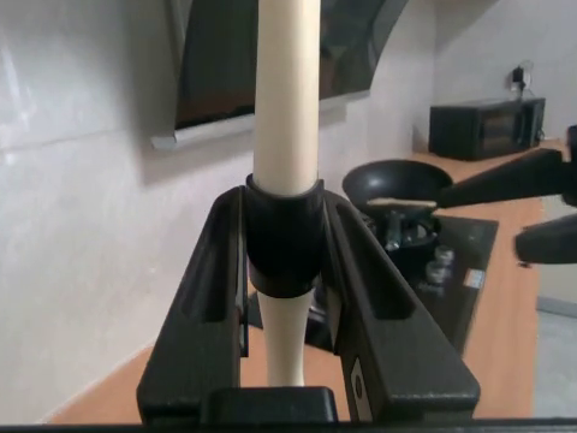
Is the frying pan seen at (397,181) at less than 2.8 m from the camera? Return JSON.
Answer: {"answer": true}
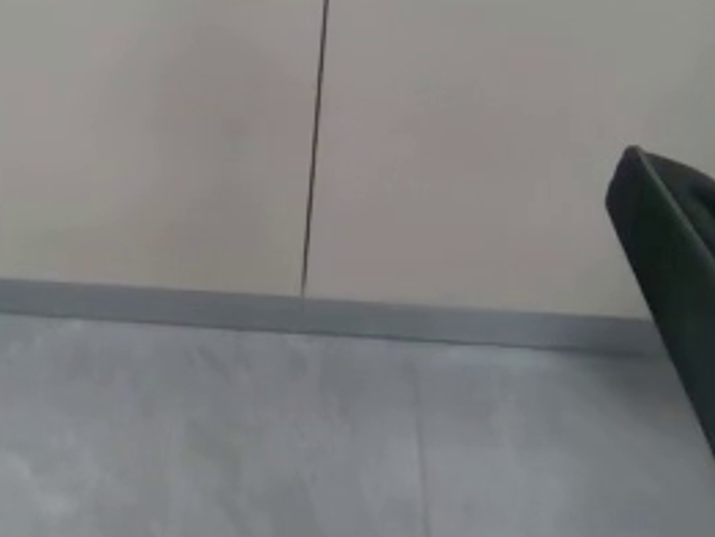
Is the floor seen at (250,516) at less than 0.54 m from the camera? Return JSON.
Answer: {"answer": false}
